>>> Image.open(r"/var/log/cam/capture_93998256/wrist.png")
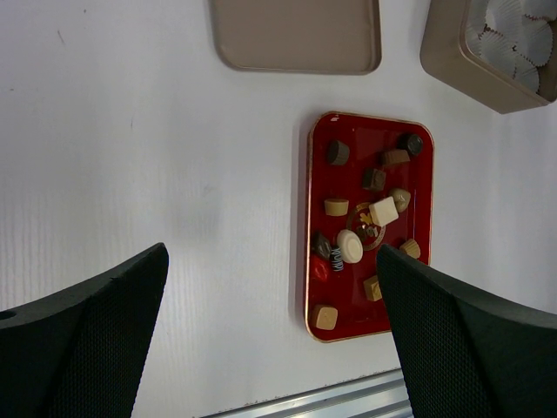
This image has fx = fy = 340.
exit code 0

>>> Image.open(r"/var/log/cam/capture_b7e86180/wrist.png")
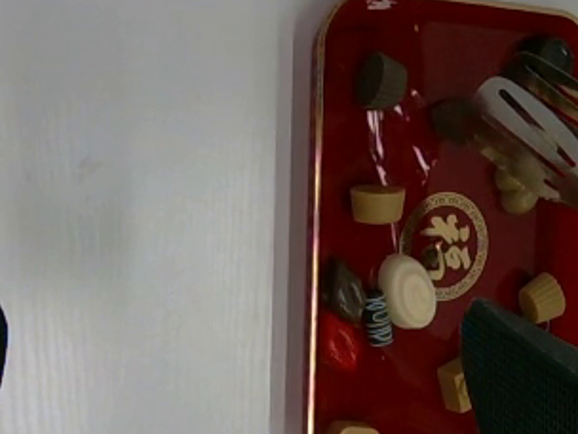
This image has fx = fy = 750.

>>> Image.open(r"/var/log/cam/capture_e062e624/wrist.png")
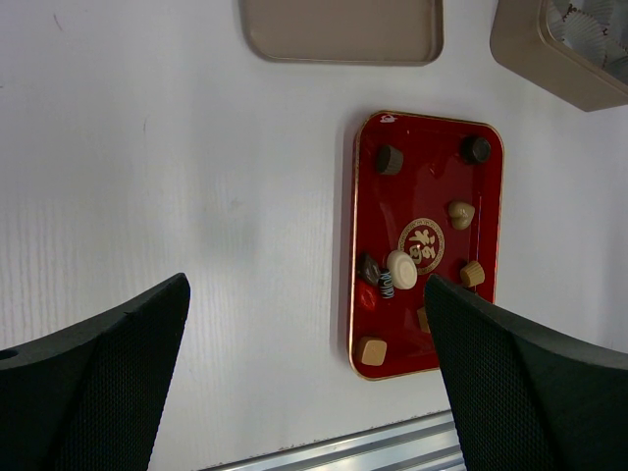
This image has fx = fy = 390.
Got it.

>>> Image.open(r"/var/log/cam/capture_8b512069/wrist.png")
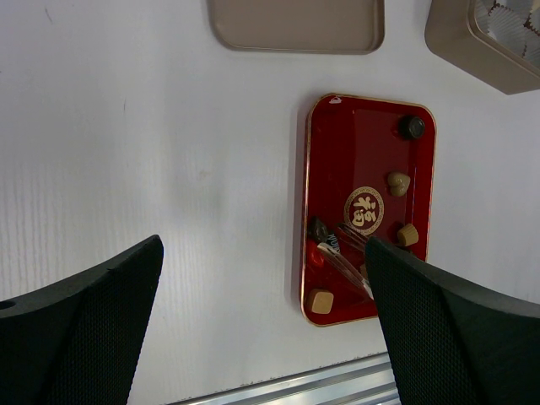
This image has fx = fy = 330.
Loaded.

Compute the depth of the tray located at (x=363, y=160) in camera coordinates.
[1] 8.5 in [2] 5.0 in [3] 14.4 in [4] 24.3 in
[3]
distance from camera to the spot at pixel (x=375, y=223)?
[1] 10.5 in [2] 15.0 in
[2]
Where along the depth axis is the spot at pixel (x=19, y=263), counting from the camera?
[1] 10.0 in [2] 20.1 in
[1]
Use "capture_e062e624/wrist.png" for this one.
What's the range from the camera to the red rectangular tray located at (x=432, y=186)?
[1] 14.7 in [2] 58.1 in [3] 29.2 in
[1]
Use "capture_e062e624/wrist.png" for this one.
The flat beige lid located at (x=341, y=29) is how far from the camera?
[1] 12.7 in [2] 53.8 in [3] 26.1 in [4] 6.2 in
[1]
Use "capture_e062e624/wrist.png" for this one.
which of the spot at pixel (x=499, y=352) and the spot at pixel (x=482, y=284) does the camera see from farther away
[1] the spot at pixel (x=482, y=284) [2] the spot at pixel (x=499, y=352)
[1]
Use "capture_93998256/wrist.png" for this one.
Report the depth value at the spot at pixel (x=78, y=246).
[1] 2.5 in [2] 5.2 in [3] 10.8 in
[3]
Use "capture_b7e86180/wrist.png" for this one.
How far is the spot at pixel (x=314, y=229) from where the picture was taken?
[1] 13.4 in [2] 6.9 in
[1]
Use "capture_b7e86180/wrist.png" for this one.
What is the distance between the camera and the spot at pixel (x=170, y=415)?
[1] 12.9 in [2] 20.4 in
[1]
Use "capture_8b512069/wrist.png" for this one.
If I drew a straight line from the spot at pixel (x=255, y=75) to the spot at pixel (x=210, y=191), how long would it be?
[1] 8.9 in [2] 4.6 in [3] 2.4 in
[2]
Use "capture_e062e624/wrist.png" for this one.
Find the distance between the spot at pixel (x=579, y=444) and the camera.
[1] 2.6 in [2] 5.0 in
[1]
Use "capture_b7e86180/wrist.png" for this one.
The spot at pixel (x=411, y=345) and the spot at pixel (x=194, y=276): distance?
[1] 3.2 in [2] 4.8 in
[2]
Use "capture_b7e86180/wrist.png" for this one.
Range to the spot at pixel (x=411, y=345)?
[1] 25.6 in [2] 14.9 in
[2]
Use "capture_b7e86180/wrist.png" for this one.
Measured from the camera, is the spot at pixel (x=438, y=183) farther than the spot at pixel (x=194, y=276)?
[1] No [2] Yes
[2]
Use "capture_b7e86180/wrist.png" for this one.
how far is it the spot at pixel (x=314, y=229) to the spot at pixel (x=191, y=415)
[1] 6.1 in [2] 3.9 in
[2]
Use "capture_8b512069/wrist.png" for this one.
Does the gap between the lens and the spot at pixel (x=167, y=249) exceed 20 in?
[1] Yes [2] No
[2]
